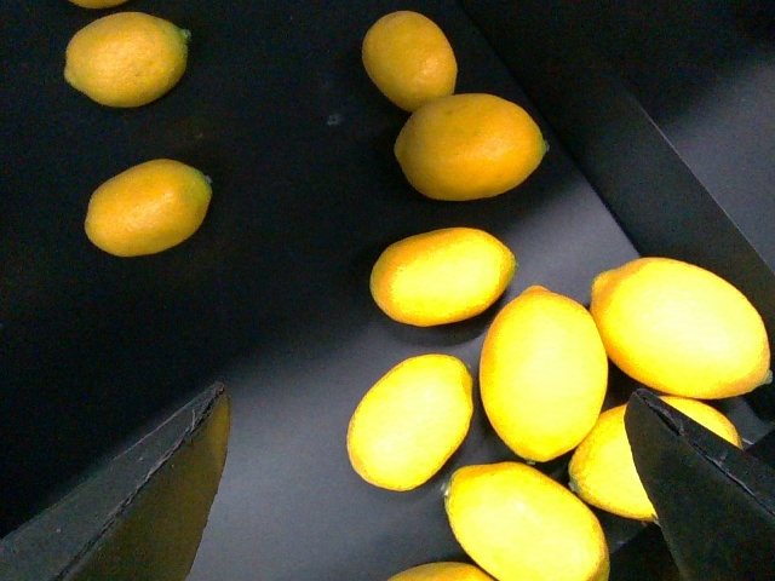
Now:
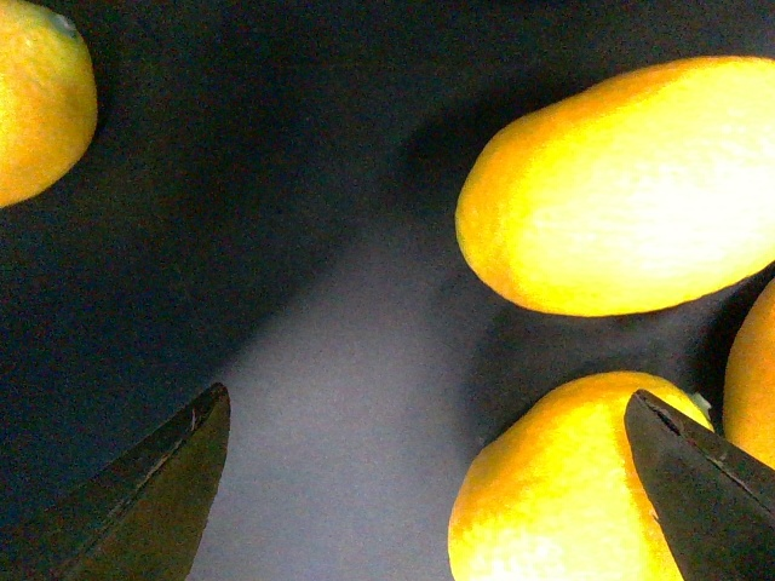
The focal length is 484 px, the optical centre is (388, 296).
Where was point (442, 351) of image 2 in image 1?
[358, 359]
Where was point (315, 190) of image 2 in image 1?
[308, 274]
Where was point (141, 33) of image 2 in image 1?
[235, 191]
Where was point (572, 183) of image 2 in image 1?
[413, 264]
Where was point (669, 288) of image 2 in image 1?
[447, 309]
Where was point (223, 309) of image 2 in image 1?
[242, 328]
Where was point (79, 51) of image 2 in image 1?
[209, 192]
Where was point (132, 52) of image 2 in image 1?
[227, 198]
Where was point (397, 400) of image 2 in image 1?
[330, 384]
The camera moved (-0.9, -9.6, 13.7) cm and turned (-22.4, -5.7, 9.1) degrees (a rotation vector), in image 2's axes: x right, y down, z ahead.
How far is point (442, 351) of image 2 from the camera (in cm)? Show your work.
In image 1: (358, 359)
Lens distortion: small
With the camera's turn undone = (358, 359) rotated by (22.4, 5.7, -9.1) degrees = (402, 167)
Parallax in y = 167 - 351 = -184 px
Pixels from centre = 167 - 296 = -129 px
Depth = (focal length * move down - pixels from centre * move ahead) / parallax = (484 * (-9.6) - (-129) * 13.7) / (-184) = (-4646.4 - (-1767.3)) / (-184) = -2879.1 / (-184) = 15.6 cm
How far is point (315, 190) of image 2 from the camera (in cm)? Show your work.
In image 1: (308, 274)
Lens distortion: small
With the camera's turn undone = (308, 274) rotated by (22.4, 5.7, -9.1) degrees = (333, 83)
Parallax in y = 83 - 190 = -107 px
Pixels from centre = 83 - 296 = -213 px
Depth = (focal length * move down - pixels from centre * move ahead) / parallax = (484 * (-9.6) - (-213) * 13.7) / (-107) = (-4646.4 - (-2918.1)) / (-107) = -1728.3 / (-107) = 16.2 cm
